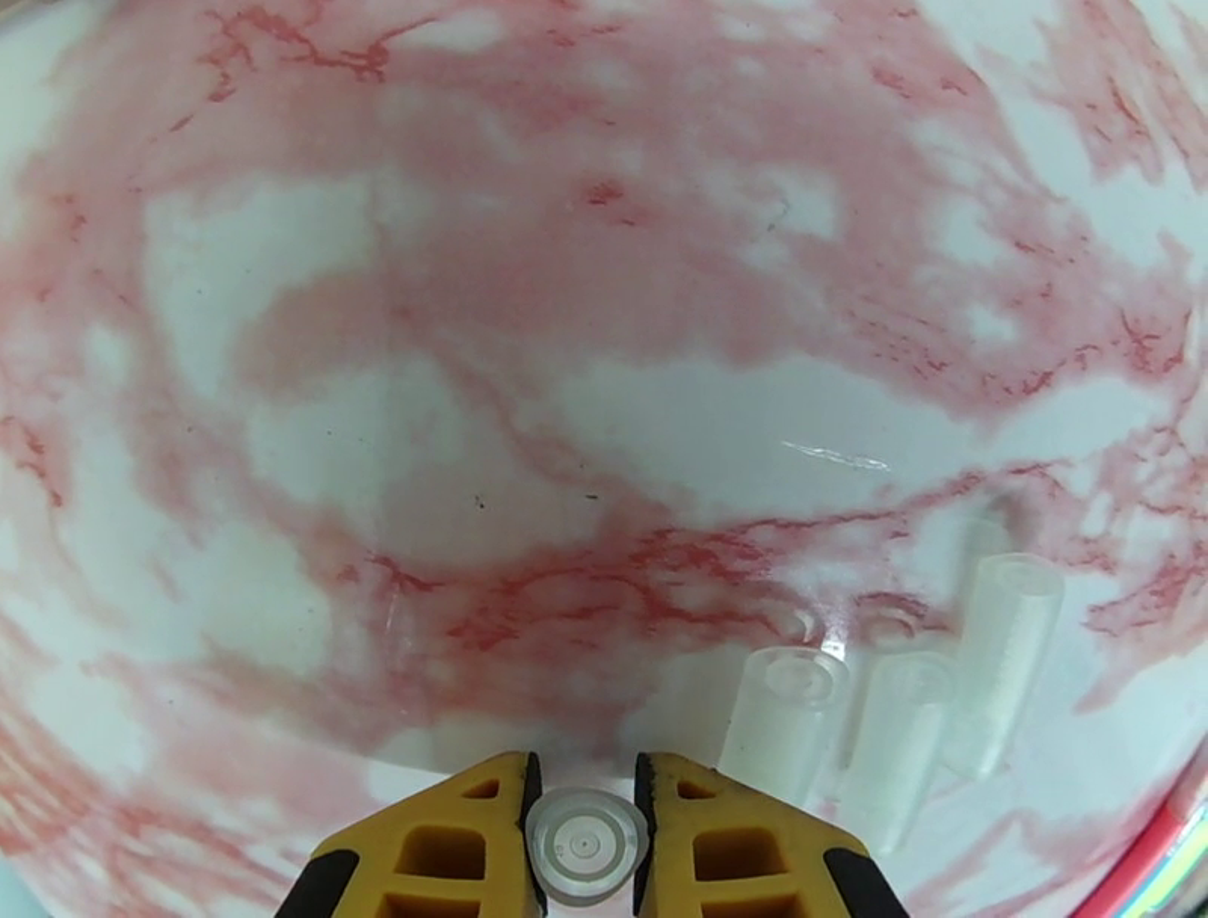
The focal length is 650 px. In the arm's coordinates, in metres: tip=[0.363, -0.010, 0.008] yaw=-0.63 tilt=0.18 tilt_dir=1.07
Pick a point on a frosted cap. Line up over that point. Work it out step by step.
Frosted cap: at (585, 837)
Where the gripper would land: (606, 781)
Error right in the picture ≈ -0.003 m
Error up in the picture ≈ 0.009 m (as if seen from straight overhead; perspective puts the point's pixel below the landing spot)
Picture right, in the arm's axes = (cos(yaw), sin(yaw)) = (cos(-0.63), sin(-0.63)) = (0.808, -0.589)
Picture up, in the arm's axes = (-sin(yaw), cos(yaw)) = (0.589, 0.808)
Move = error right · picture right + error up · picture up = -0.003 · (0.808, -0.589) + 0.009 · (0.589, 0.808) = (0.003, 0.009) m
Target = tip + move = (0.363, -0.010) + (0.003, 0.009) = (0.366, -0.001) m
Length of the move = √(0.003² + 0.009²) = 0.009 m
Already lined up (within 0.02 m)? 0.009 < 0.02, so yes
